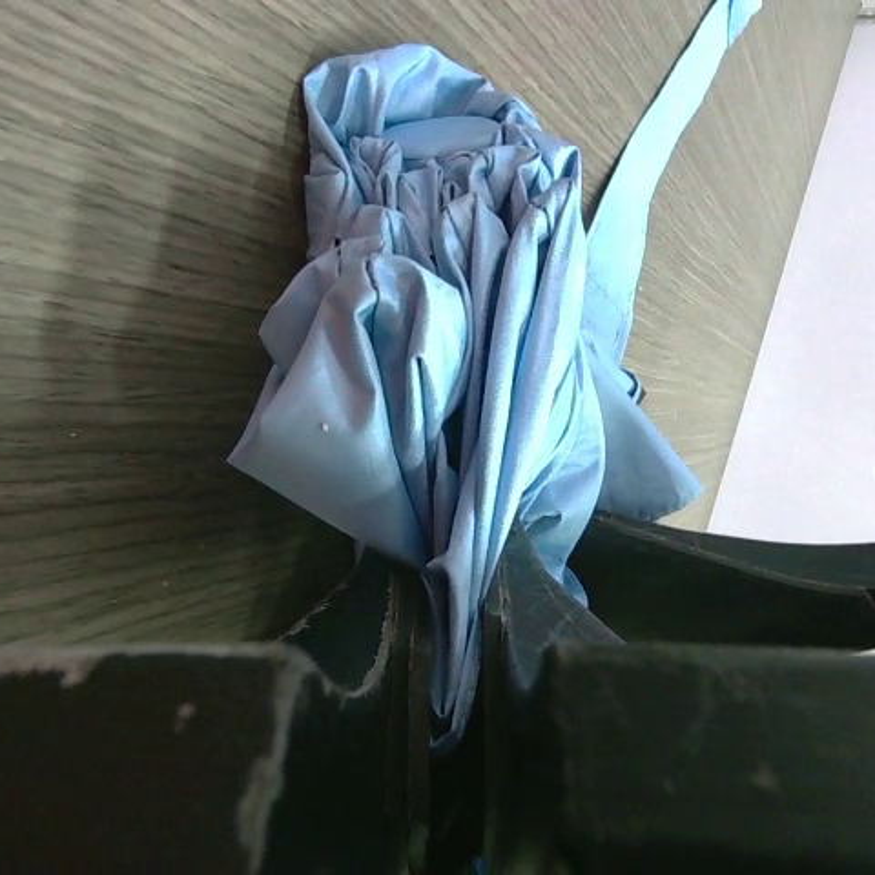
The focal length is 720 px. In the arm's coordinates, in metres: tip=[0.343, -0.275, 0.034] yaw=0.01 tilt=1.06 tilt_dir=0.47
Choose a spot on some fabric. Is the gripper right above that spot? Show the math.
Fabric: pixel (449, 400)
Spot straight below the gripper: (452, 529)
Error right in the picture: about -0.027 m
Error up in the picture: about 0.044 m
Picture right, in the arm's axes = (cos(yaw), sin(yaw)) = (cos(0.01), sin(0.01)) = (1.000, 0.010)
Picture up, in the arm's axes = (-sin(yaw), cos(yaw)) = (-0.010, 1.000)
Move = error right * picture right + error up * picture up = -0.027 * (1.000, 0.010) + 0.044 * (-0.010, 1.000) = (-0.027, 0.044) m
New position = tip + move = (0.343, -0.275) + (-0.027, 0.044) = (0.316, -0.231) m
Length of the move = sqrt((-0.027)^2 + 0.044^2) = 0.052 m
Lined up (within 0.02 m)? 0.052 >= 0.02, so no
